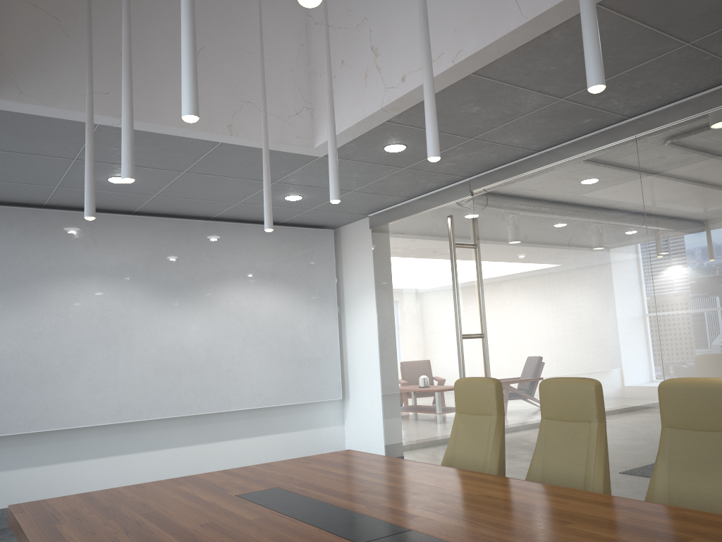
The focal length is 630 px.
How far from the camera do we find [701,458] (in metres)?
3.12

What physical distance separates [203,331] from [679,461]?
5982 mm

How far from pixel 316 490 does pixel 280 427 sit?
17.4ft

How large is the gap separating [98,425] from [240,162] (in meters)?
3.66

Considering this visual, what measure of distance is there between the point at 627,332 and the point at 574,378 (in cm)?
192

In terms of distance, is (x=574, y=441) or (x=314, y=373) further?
(x=314, y=373)

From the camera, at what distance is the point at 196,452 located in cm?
790

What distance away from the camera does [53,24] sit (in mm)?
4555

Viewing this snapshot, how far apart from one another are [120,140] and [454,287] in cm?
375

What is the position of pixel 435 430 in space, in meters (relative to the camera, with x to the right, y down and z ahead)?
(0.89, 1.91, 7.47)

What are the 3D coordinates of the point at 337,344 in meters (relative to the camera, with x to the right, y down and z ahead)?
(-0.34, 1.06, 9.05)

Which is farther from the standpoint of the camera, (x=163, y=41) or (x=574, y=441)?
(x=163, y=41)

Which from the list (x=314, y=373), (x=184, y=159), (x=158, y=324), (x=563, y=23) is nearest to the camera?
(x=563, y=23)

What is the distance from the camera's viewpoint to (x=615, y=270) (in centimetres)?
555

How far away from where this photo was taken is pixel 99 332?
7.25 m

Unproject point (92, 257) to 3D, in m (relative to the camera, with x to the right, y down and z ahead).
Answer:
(-3.15, -0.16, 7.32)

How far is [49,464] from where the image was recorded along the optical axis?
6.96 meters

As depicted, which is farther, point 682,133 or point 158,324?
point 158,324

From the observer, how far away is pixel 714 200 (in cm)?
486

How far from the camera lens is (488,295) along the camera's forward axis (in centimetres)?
681

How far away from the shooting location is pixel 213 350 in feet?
26.2

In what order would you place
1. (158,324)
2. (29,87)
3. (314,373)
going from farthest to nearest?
(314,373) → (158,324) → (29,87)

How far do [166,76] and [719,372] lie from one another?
4894mm
